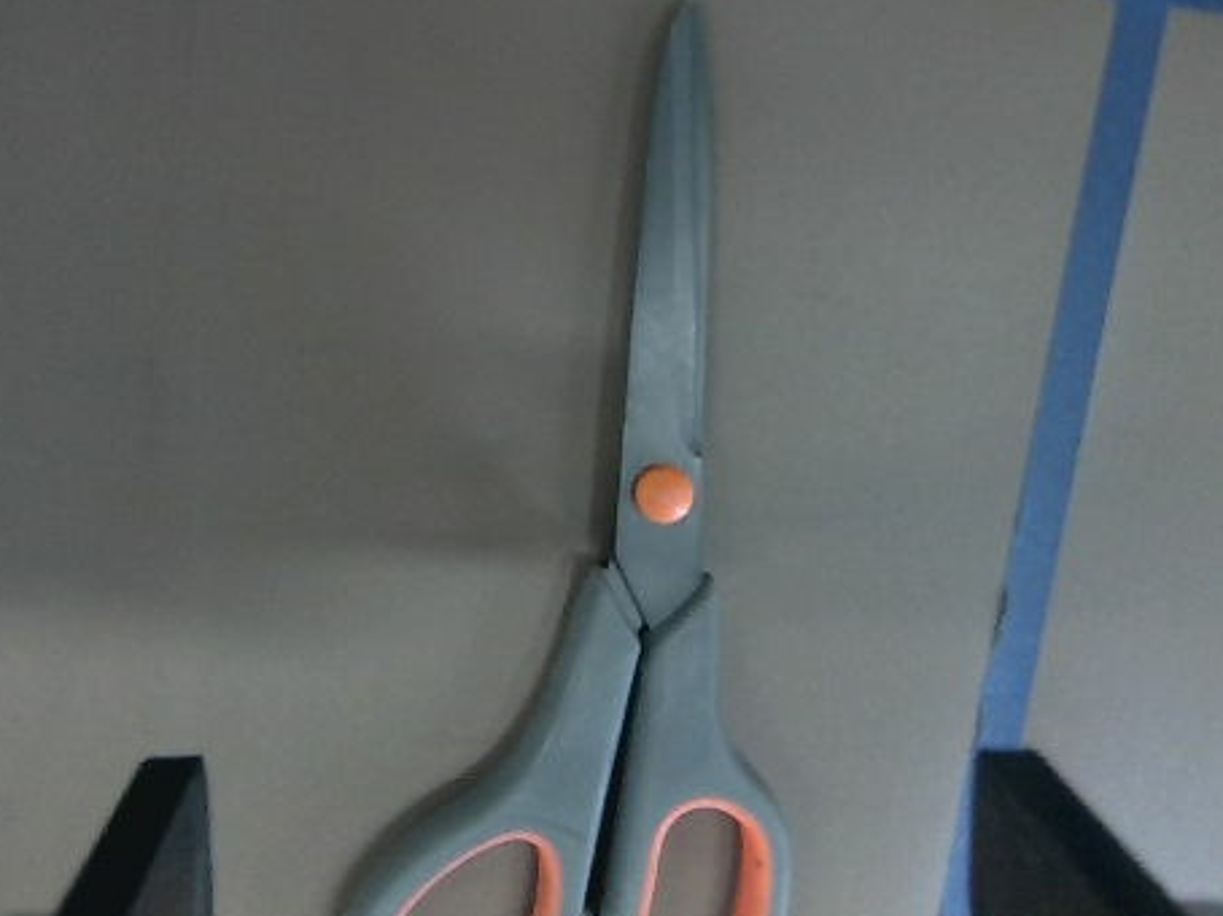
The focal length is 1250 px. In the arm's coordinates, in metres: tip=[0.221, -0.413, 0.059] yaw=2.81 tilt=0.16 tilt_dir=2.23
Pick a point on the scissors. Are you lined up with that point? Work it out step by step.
Scissors: at (623, 750)
Going straight down, the gripper lands at: (510, 600)
Gap right in the picture ≈ 0.020 m
Gap up in the picture ≈ -0.030 m
Picture right, in the arm's axes = (cos(yaw), sin(yaw)) = (cos(2.81), sin(2.81)) = (-0.946, 0.326)
Picture up, in the arm's axes = (-sin(yaw), cos(yaw)) = (-0.326, -0.946)
Move = gap right × picture right + gap up × picture up = 0.020 × (-0.946, 0.326) + (-0.030) × (-0.326, -0.946) = (-0.009, 0.035) m
New position = tip + move = (0.221, -0.413) + (-0.009, 0.035) = (0.212, -0.378) m
Distance to move = √((-0.009)² + 0.035²) = 0.036 m
Lined up (within 0.02 m)? 0.036 ≥ 0.02, so no
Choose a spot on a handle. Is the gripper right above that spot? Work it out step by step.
Handle: at (682, 769)
Going straight down, the gripper lands at: (510, 600)
Gap right in the picture ≈ 0.030 m
Gap up in the picture ≈ -0.032 m
Picture right, in the arm's axes = (cos(yaw), sin(yaw)) = (cos(2.81), sin(2.81)) = (-0.946, 0.326)
Picture up, in the arm's axes = (-sin(yaw), cos(yaw)) = (-0.326, -0.946)
Move = gap right × picture right + gap up × picture up = 0.030 × (-0.946, 0.326) + (-0.032) × (-0.326, -0.946) = (-0.018, 0.040) m
New position = tip + move = (0.221, -0.413) + (-0.018, 0.040) = (0.203, -0.373) m
Distance to move = √((-0.018)² + 0.040²) = 0.044 m
Lined up (within 0.02 m)? 0.044 ≥ 0.02, so no
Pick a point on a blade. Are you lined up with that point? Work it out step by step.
Blade: at (658, 559)
Going straight down, the gripper lands at: (510, 600)
Gap right in the picture ≈ 0.026 m
Gap up in the picture ≈ 0.007 m
Picture right, in the arm's axes = (cos(yaw), sin(yaw)) = (cos(2.81), sin(2.81)) = (-0.946, 0.326)
Picture up, in the arm's axes = (-sin(yaw), cos(yaw)) = (-0.326, -0.946)
Move = gap right × picture right + gap up × picture up = 0.026 × (-0.946, 0.326) + 0.007 × (-0.326, -0.946) = (-0.027, 0.002) m
New position = tip + move = (0.221, -0.413) + (-0.027, 0.002) = (0.194, -0.411) m
Distance to move = √((-0.027)² + 0.002²) = 0.027 m
Lined up (within 0.02 m)? 0.027 ≥ 0.02, so no
